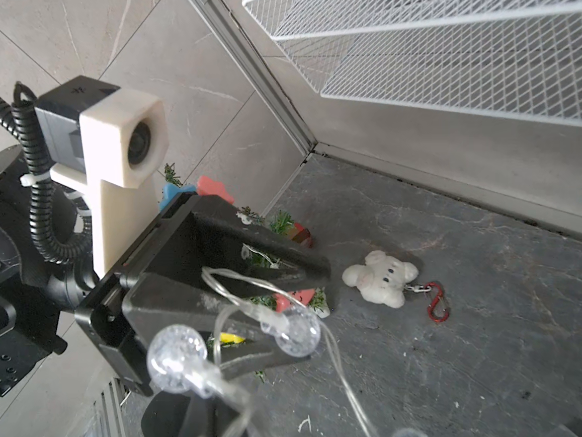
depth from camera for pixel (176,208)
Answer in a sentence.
The camera is 19.1 centimetres from pixel (176,208).
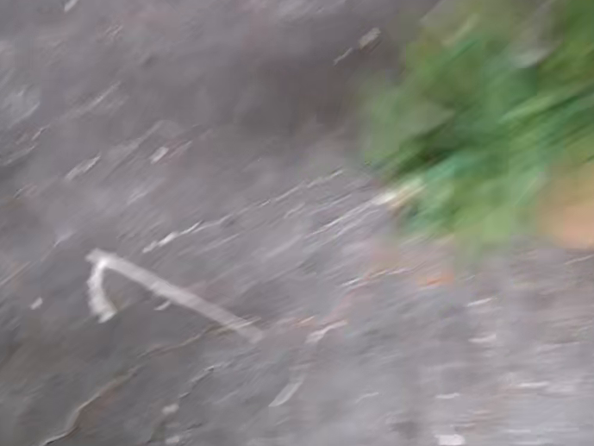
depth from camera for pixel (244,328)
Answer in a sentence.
The camera is 21.9 centimetres from pixel (244,328).
